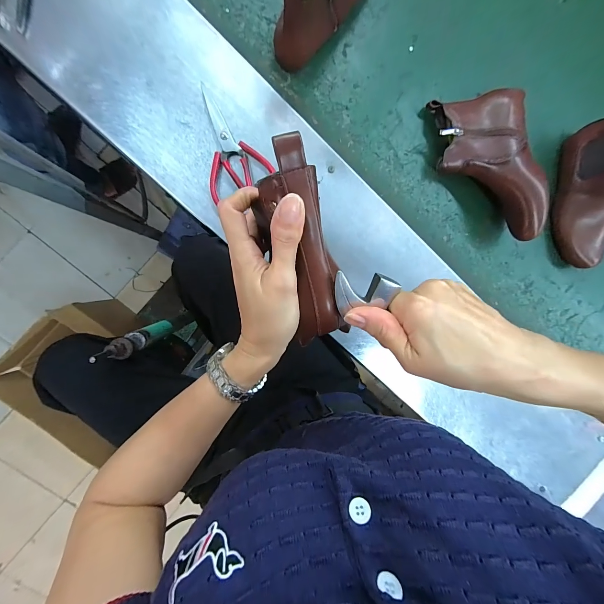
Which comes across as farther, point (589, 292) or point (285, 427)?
point (589, 292)

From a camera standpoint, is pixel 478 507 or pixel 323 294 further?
pixel 323 294

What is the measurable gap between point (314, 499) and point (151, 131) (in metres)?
0.515

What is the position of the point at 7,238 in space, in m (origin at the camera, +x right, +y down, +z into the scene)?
(-1.157, -0.249, 1.092)

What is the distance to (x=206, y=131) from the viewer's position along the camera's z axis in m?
0.431

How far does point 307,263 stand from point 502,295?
0.511 m

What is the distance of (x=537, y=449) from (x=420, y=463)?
0.559 metres

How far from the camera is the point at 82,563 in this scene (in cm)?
19.7

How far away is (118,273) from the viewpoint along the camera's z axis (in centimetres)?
114.5

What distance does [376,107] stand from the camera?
1.577 feet

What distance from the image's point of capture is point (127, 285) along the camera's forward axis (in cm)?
115.3

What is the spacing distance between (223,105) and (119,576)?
0.547 metres

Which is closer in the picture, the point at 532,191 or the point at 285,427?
the point at 285,427

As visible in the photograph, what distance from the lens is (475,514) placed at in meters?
0.149

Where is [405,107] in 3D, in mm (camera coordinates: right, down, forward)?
(183, -344, 490)

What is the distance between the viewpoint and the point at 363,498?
0.168 meters

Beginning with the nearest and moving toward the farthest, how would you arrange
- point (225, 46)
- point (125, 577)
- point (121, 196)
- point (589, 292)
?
1. point (125, 577)
2. point (225, 46)
3. point (589, 292)
4. point (121, 196)

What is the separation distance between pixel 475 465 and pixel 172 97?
57.0 centimetres

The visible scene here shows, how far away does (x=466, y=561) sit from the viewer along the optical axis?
0.136m

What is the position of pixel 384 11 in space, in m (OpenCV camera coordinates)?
(0.140, -0.494, 0.472)

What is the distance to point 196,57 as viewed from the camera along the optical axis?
415mm

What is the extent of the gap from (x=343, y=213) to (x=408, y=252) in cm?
13.0

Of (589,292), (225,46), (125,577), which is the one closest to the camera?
(125,577)
